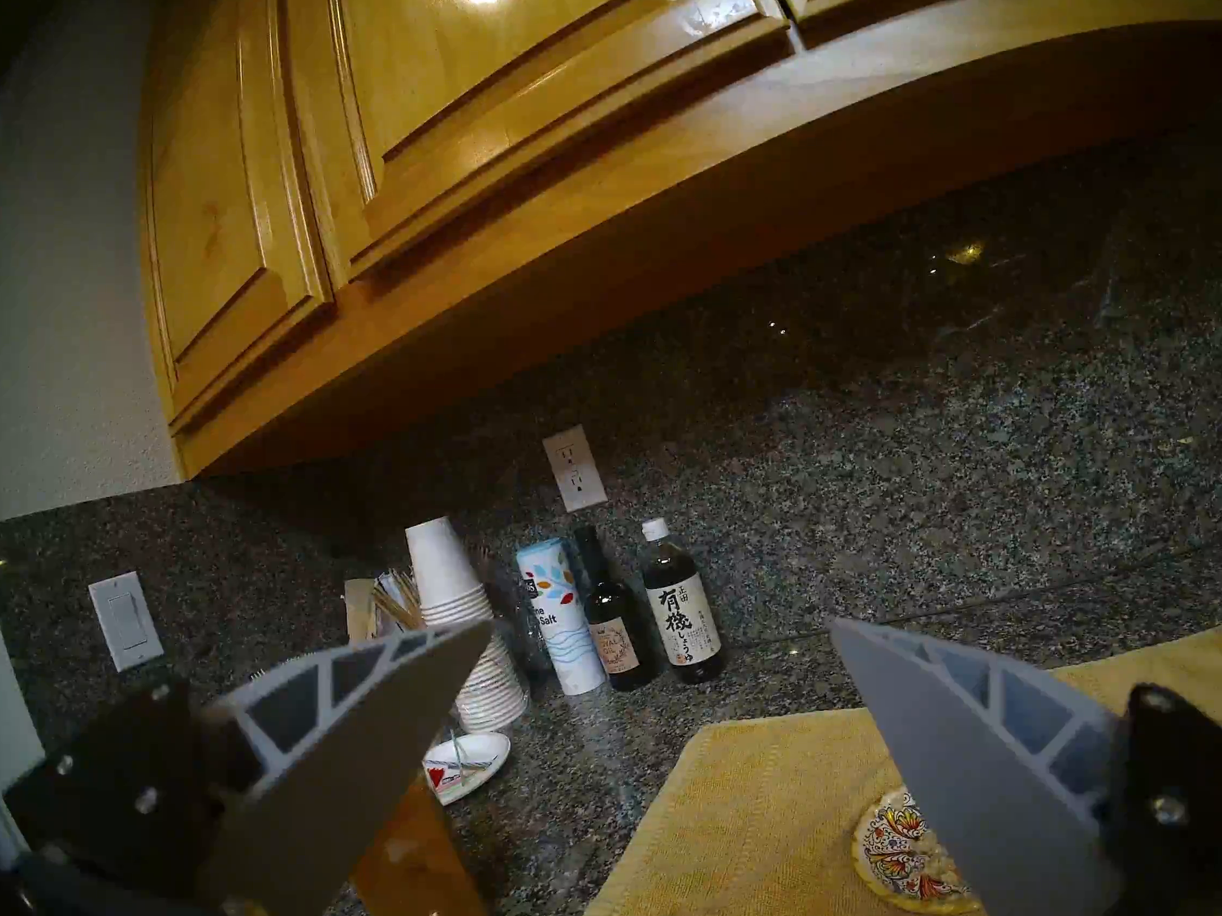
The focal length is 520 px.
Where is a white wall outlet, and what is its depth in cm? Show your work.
Pixel: (570, 459)
Edges: (561, 431), (587, 505)
Span in pixels = √((587 - 561)² + (505 - 431)²) = 78 px
Actual span ≈ 11.0 cm
Distance = focal length × actual span / span in pixels = 520 × 11.0 / 78 = 73.3 cm
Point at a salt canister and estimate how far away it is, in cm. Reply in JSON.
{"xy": [542, 563], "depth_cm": 70.3}
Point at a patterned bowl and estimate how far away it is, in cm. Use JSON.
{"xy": [902, 861], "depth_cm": 27.5}
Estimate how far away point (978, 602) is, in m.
0.581
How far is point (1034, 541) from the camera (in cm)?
54.9
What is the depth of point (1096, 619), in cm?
45.8
